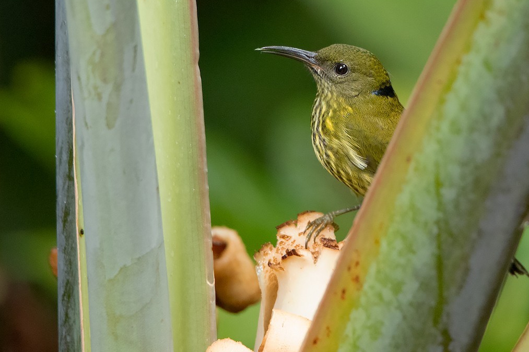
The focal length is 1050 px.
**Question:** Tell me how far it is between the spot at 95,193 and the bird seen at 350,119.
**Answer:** Approximately 0.177 meters

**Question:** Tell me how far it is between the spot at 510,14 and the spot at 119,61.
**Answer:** Approximately 0.064 meters

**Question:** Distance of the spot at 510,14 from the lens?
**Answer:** Approximately 0.165 meters

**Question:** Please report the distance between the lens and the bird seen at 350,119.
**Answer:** Approximately 0.345 meters

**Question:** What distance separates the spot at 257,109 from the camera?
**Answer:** Approximately 0.371 meters

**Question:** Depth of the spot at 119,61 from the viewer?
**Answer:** Approximately 0.174 meters

